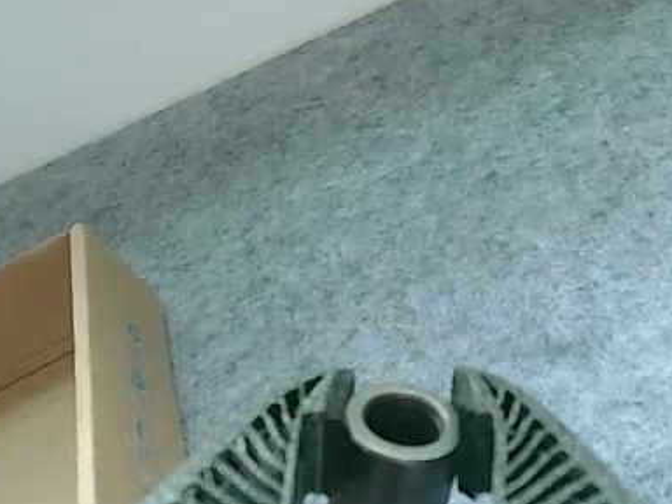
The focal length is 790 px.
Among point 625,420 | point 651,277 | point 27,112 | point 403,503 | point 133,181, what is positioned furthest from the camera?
point 27,112

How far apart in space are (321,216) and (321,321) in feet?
0.19

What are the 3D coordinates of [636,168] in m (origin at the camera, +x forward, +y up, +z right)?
(0.275, 0.030, 0.109)

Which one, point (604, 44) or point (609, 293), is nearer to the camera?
point (609, 293)

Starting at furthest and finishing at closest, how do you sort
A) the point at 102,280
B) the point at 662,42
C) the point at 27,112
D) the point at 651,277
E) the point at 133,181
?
the point at 27,112 > the point at 133,181 > the point at 662,42 > the point at 102,280 > the point at 651,277

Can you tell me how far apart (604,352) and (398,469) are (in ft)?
0.46

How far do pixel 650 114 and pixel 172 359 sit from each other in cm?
20.6

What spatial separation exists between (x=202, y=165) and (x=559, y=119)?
0.579 feet

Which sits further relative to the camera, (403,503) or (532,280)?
(532,280)

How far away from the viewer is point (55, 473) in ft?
0.97

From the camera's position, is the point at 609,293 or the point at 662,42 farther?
the point at 662,42

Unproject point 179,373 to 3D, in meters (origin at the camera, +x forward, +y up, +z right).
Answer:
(0.306, -0.045, -0.058)

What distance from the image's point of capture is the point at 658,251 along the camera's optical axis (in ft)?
0.81

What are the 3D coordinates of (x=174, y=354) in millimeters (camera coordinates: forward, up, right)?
(315, -39, -61)

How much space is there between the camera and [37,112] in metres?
0.45

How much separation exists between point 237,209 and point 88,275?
9.4 cm

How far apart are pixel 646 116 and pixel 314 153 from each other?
14.9cm

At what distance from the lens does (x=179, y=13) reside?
1.375 feet

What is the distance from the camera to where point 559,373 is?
0.23 metres

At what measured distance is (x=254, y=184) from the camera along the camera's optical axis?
0.37 m

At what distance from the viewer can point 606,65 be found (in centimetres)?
32.0

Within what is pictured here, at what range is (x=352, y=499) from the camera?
11.7cm

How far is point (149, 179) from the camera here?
408mm
